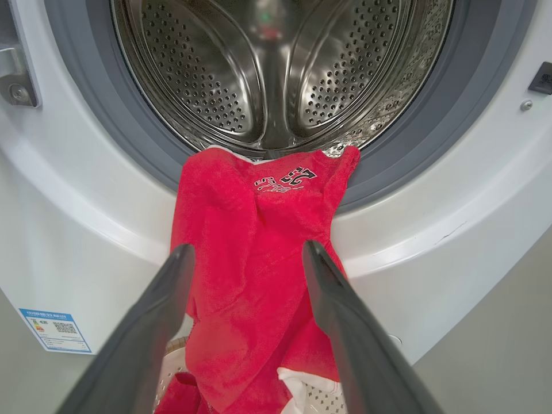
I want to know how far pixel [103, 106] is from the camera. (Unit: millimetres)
Roughly 197 mm.
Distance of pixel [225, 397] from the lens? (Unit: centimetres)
Roughly 27.0 cm.
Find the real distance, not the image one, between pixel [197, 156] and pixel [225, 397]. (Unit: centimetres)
Roughly 23.0 cm.
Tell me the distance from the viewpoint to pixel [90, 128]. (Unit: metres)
Roughly 0.206 m.
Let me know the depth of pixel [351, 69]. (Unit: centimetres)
Roughly 52.8 cm.
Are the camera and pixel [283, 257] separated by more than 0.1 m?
Yes.
